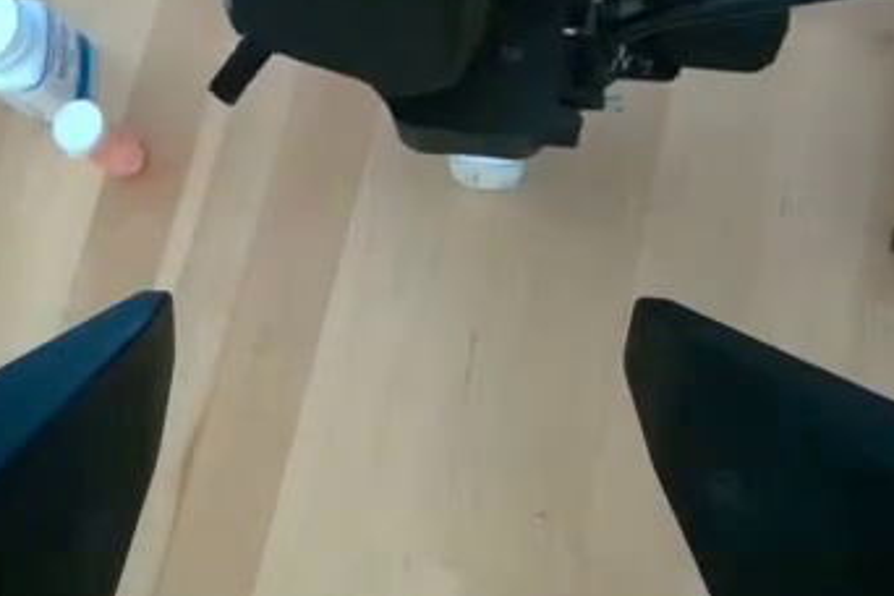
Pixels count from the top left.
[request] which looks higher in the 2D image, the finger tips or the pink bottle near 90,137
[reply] The pink bottle near 90,137.
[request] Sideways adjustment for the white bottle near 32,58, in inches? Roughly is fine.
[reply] Left by 6 in.
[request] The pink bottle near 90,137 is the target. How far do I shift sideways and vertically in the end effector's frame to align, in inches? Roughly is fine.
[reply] Left by 5 in and down by 2 in.
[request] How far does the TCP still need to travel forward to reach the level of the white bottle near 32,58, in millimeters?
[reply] 323 mm.
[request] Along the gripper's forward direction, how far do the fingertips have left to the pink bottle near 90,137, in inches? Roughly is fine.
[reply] 12 in.
